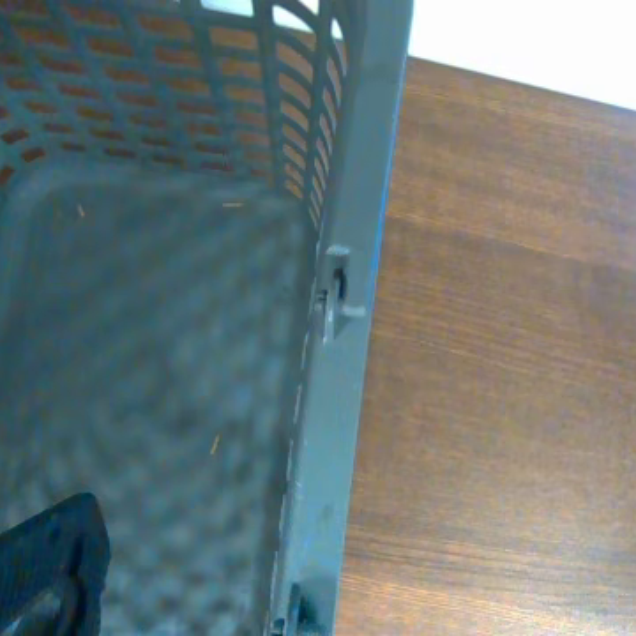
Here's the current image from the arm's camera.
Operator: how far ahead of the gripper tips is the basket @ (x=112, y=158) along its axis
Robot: 37.3 centimetres
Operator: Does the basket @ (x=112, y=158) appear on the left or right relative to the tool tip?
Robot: Left
